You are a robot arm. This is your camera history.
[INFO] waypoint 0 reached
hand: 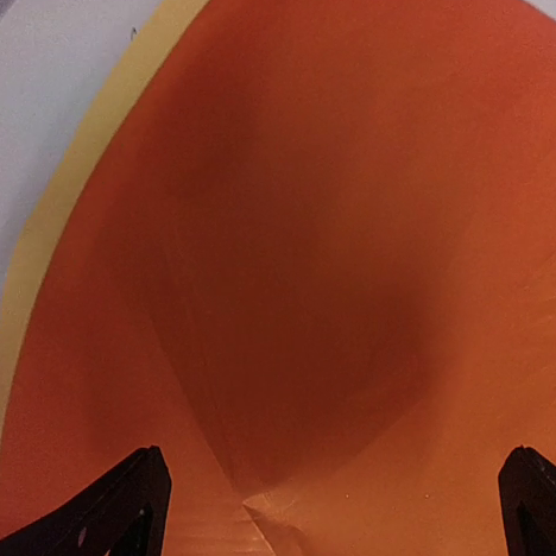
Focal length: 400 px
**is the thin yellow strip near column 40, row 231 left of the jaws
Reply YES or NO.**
YES.

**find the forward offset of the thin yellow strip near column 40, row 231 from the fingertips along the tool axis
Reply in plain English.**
Roughly 6.2 cm ahead of the tips.

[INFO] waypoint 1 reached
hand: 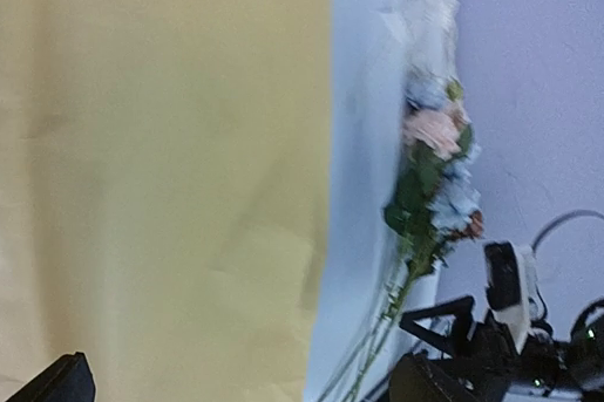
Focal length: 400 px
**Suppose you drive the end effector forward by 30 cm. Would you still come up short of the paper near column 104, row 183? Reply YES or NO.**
NO.

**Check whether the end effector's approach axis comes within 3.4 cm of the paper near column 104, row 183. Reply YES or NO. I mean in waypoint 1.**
NO.

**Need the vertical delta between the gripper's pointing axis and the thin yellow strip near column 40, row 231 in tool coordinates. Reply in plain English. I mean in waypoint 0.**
Move 4.4 cm up.

